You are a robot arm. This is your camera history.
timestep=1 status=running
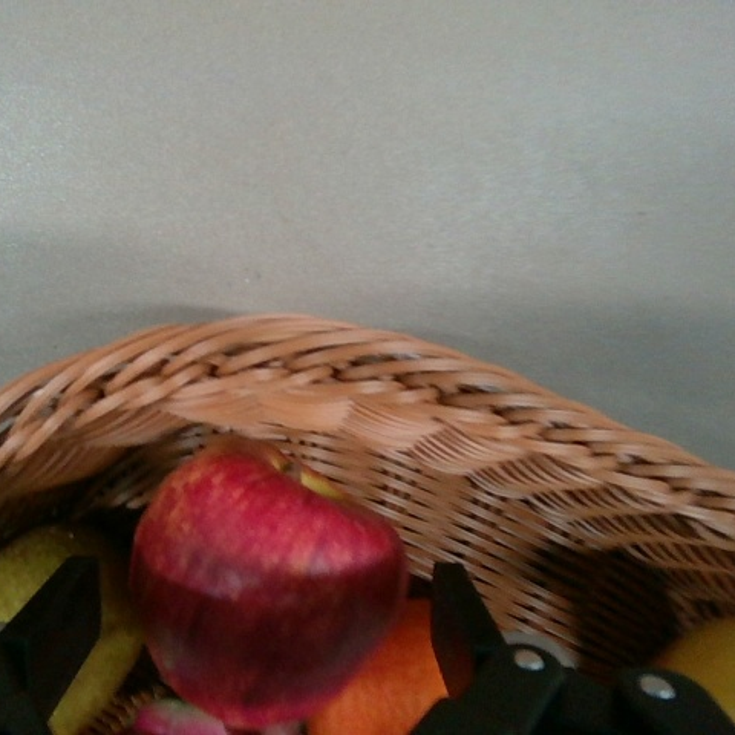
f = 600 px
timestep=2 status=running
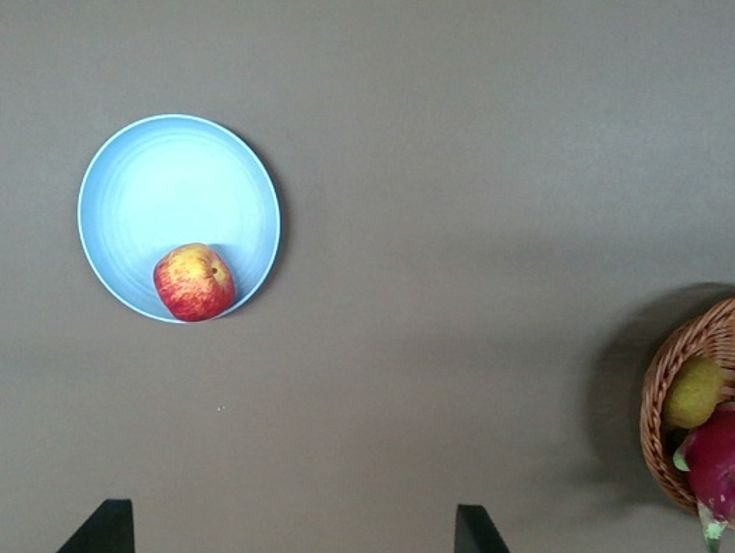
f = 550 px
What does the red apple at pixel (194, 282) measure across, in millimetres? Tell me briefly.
Somewhere near 69 millimeters.
